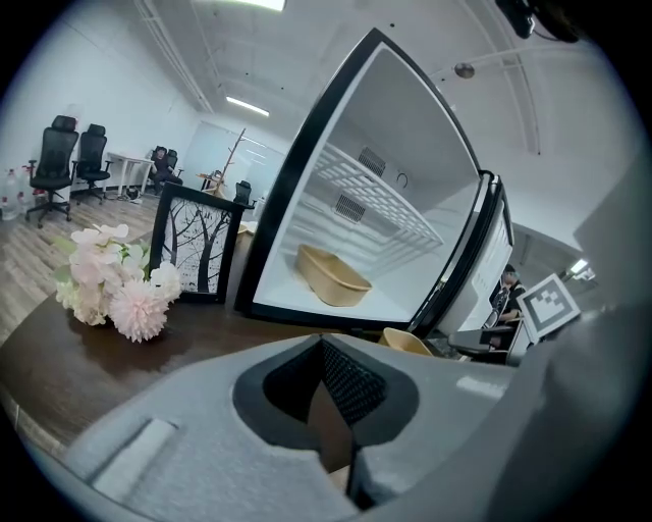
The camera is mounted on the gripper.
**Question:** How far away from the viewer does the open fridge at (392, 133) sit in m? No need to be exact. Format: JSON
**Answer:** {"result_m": 0.29}

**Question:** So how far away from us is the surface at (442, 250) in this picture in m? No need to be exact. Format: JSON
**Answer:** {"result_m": 0.33}

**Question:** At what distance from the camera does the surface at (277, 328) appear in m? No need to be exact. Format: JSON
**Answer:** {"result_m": 0.23}

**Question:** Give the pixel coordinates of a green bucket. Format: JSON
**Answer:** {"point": null}

